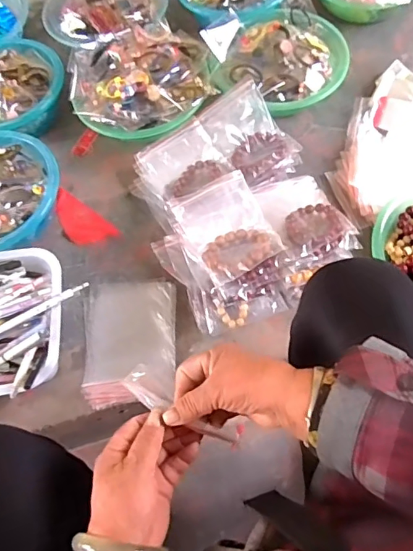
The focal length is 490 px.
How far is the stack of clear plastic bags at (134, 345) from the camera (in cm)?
72.5
